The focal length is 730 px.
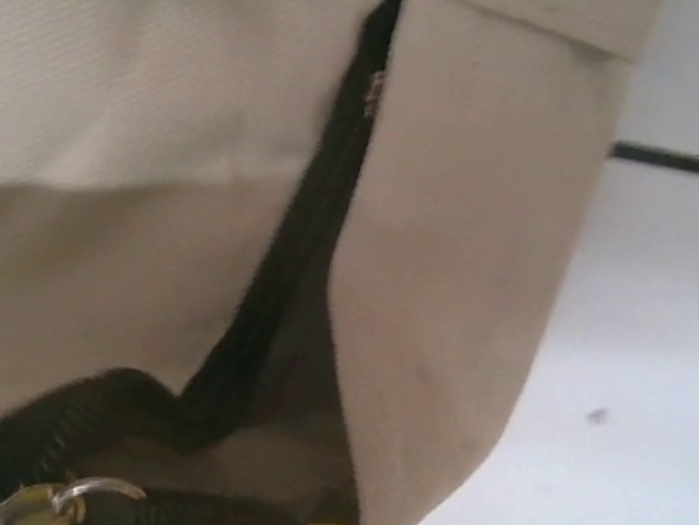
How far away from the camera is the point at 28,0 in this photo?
0.132 meters

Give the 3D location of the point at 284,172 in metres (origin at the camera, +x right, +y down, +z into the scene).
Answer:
(-0.014, -0.019, 0.156)

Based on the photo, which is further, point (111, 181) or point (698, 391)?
point (698, 391)

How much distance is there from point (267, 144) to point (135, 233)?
0.034 meters

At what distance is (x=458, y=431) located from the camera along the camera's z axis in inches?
6.12

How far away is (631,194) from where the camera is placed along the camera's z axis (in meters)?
0.166

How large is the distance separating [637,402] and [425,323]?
5.5cm

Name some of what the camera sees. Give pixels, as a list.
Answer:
- black zipper (122, 406)

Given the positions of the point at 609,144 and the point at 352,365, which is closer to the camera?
the point at 352,365

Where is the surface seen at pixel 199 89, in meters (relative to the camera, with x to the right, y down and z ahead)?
(-0.030, -0.035, 0.146)

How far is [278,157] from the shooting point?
156mm

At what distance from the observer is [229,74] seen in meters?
0.148

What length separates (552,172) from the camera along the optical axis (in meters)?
0.160

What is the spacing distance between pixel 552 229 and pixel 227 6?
3.26 inches

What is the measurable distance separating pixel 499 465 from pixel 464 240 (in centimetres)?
5.2

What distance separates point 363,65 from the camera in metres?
0.156

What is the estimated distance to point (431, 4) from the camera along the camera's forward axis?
153mm
